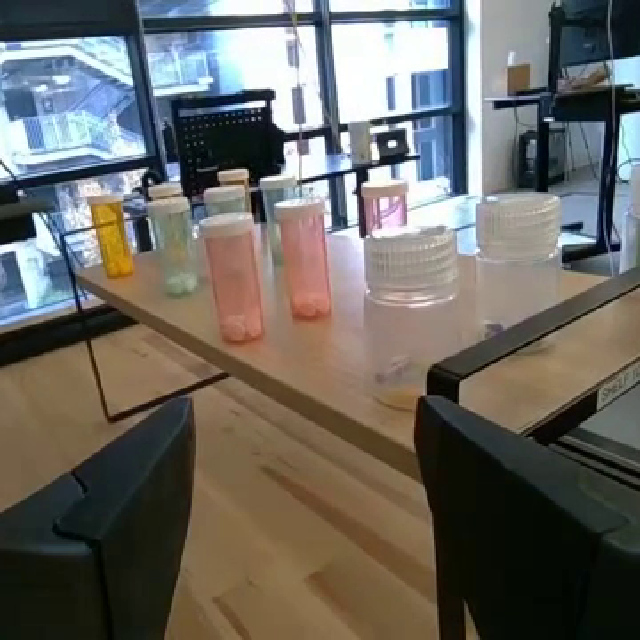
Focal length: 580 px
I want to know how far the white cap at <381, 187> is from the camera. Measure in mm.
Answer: 318 millimetres.
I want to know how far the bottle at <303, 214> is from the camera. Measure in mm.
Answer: 289 millimetres.
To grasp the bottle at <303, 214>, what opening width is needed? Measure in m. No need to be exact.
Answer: 0.02 metres.
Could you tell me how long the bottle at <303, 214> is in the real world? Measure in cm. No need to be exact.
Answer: 6 centimetres.
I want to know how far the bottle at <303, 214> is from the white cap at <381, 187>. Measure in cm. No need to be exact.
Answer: 6 centimetres.
